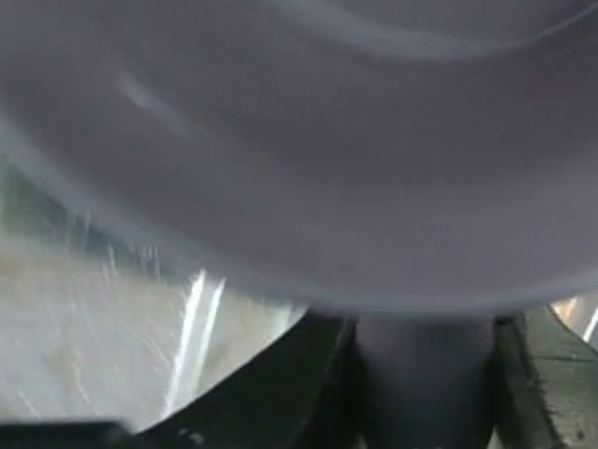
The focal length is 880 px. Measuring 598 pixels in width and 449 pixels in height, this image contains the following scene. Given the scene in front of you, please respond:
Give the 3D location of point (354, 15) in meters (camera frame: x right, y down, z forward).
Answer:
(0.009, -0.032, 0.134)

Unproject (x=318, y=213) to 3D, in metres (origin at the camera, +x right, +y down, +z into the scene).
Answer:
(0.002, -0.001, 0.092)

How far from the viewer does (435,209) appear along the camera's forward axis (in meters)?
0.09

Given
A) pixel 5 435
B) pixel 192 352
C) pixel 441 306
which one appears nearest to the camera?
pixel 5 435

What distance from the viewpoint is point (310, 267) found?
0.09 meters

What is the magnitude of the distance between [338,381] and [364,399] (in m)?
0.01

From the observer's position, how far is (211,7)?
120 mm

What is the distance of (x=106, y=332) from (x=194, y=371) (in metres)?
0.02

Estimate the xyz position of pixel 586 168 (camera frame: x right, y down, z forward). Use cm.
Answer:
(3.0, -0.6, 8.9)

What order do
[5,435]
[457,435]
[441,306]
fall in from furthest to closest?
[457,435] → [441,306] → [5,435]

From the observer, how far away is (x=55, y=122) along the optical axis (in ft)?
0.29

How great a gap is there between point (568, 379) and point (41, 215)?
128 millimetres

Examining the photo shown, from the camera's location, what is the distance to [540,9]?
12.7cm

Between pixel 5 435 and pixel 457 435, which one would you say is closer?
pixel 5 435

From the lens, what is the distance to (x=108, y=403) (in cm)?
20.8

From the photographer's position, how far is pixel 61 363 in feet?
0.67

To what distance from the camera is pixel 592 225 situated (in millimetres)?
83

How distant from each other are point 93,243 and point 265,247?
11.0 cm

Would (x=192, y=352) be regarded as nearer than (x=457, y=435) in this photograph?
No

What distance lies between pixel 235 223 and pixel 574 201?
0.113 feet

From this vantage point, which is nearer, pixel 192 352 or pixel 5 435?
pixel 5 435

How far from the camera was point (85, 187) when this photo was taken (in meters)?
0.09
